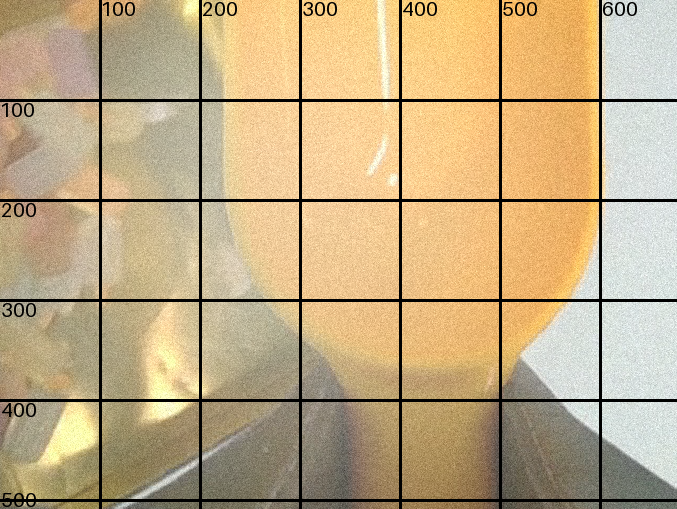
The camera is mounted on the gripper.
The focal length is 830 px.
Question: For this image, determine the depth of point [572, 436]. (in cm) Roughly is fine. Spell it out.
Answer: Ten centimetres

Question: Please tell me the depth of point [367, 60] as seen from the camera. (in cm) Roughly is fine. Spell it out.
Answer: Twelve centimetres

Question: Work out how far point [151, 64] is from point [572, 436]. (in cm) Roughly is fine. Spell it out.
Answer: Twenty-nine centimetres

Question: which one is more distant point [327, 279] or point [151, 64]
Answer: Point [151, 64]

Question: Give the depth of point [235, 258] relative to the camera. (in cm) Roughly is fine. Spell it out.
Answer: Thirty-five centimetres

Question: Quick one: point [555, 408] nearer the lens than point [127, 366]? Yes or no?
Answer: Yes

